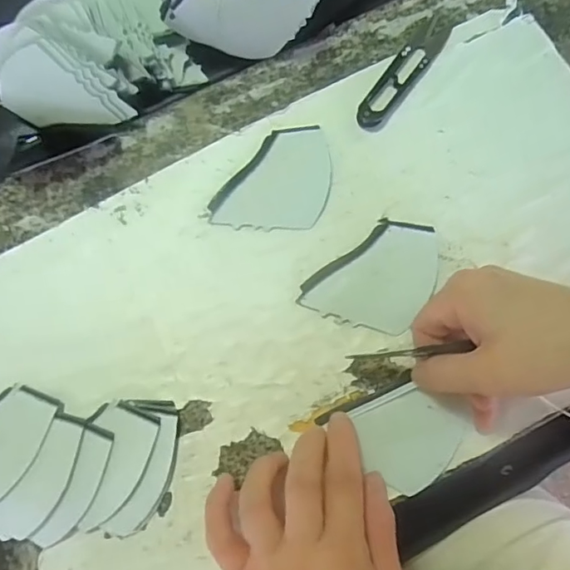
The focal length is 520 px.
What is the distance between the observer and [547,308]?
0.25m

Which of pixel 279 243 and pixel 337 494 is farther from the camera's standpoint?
pixel 279 243

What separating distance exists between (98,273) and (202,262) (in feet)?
0.23

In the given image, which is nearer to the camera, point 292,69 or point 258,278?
point 258,278

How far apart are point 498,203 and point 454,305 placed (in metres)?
0.11

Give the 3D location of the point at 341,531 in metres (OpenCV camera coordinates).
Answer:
(0.028, 0.125, 0.260)

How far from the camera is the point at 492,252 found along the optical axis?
333 mm

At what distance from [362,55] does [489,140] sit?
10.9 centimetres

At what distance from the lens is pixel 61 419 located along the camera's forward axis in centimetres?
31.2

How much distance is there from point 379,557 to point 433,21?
0.36 meters

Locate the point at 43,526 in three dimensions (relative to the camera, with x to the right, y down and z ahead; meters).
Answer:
(-0.141, 0.141, 0.302)

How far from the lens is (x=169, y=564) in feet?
0.98

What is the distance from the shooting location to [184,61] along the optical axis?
0.38m

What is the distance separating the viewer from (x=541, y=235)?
33.5cm

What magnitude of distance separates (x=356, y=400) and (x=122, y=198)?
8.10 inches

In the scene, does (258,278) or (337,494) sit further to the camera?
(258,278)

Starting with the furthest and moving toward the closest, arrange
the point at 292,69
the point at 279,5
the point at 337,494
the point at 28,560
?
the point at 292,69 → the point at 279,5 → the point at 28,560 → the point at 337,494

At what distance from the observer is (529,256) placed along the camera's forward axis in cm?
33.1

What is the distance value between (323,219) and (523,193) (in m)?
0.14

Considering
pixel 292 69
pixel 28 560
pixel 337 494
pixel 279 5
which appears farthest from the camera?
pixel 292 69

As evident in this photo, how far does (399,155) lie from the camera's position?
351mm

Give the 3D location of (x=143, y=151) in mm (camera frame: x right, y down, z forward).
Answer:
(-99, -93, 361)

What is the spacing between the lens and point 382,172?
0.35 meters
